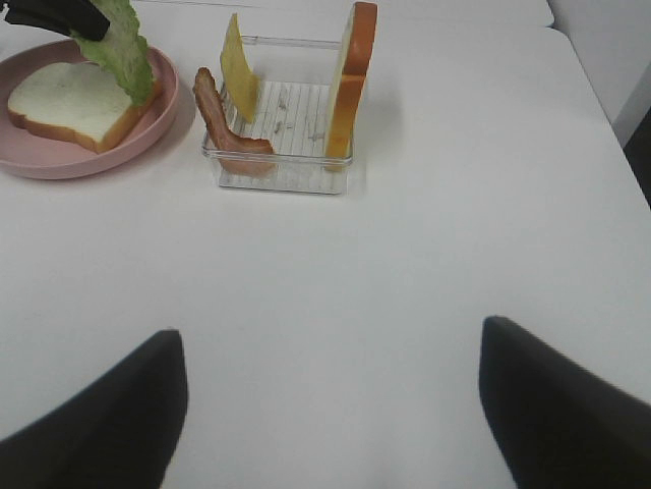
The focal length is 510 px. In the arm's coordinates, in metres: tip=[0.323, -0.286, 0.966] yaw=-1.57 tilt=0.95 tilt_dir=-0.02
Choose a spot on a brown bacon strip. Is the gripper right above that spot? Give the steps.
Brown bacon strip: pixel (206, 96)
Spot straight below the gripper: (304, 488)
Error right in the picture ~ -0.089 m
Error up in the picture ~ 0.295 m
Picture right, in the arm's axes = (cos(yaw), sin(yaw)) = (cos(-1.57), sin(-1.57)) = (0.001, -1.000)
Picture up, in the arm's axes = (-sin(yaw), cos(yaw)) = (1.000, 0.001)
Move = error right * picture right + error up * picture up = -0.089 * (0.001, -1.000) + 0.295 * (1.000, 0.001) = (0.295, 0.089) m
New position = tip + move = (0.323, -0.286) + (0.295, 0.089) = (0.618, -0.197) m
Length of the move = sqrt(0.295**2 + 0.089**2) = 0.308 m
Lined up (within 0.02 m)? 0.308 >= 0.02, so no
